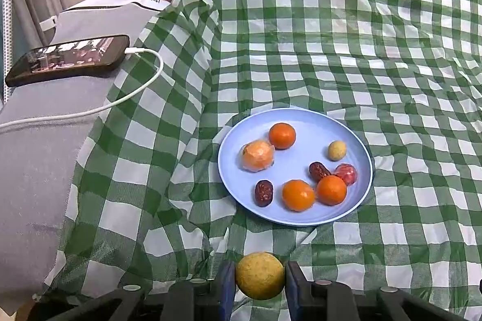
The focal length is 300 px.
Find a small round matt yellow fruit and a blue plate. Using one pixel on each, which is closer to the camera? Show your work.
Small round matt yellow fruit: at (258, 272), depth ≈ 13.0 cm
Blue plate: at (317, 131), depth ≈ 43.9 cm
Compare the depths: 13.0 < 43.9
Closer: small round matt yellow fruit
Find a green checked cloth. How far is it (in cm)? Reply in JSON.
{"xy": [448, 42], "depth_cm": 59.2}
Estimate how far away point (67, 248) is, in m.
0.187
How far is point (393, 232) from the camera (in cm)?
35.0
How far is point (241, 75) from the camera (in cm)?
53.0
